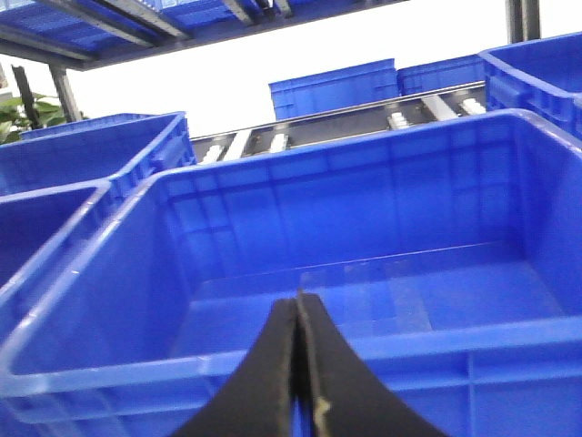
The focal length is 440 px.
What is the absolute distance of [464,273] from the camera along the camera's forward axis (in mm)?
491

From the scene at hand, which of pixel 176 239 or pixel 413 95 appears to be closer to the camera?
pixel 176 239

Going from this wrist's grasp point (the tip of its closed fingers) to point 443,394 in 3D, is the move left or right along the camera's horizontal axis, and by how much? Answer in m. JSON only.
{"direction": "right", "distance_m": 0.077}

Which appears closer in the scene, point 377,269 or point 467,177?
point 467,177

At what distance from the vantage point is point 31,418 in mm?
265

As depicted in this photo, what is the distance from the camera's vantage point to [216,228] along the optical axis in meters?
0.544

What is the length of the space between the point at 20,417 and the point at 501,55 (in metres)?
0.771

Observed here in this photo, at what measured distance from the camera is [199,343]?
0.482m

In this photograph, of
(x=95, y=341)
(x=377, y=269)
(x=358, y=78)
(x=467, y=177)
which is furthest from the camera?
(x=358, y=78)

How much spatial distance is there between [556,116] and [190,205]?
0.428 metres

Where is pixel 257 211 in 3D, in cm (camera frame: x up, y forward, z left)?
(-0.3, 52.9, 4.4)

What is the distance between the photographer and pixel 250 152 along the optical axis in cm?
107.2

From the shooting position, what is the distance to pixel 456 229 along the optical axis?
52.3cm

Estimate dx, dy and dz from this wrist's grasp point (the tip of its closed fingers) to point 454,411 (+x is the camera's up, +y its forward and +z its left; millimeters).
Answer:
(-76, 123, -85)

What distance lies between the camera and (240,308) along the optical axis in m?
0.521

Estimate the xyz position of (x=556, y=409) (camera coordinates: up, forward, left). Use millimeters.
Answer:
(-105, 235, -137)

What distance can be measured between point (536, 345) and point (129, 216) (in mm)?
368

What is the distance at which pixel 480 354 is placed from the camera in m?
0.219

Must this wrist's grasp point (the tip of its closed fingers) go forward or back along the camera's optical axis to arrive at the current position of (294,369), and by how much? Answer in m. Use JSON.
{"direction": "back", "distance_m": 0.029}

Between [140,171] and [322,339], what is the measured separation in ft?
1.809

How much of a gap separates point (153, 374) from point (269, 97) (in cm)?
124.2

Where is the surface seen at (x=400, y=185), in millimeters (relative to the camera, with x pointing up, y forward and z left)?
(27, 503, -120)

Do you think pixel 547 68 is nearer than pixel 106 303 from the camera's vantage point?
No

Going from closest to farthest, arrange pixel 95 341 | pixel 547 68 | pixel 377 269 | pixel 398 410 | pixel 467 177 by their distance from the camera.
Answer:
pixel 398 410 < pixel 95 341 < pixel 467 177 < pixel 377 269 < pixel 547 68

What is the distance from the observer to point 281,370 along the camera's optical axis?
0.261 feet

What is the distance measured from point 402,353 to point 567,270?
0.850 feet

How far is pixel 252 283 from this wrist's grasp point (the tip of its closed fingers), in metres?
0.445
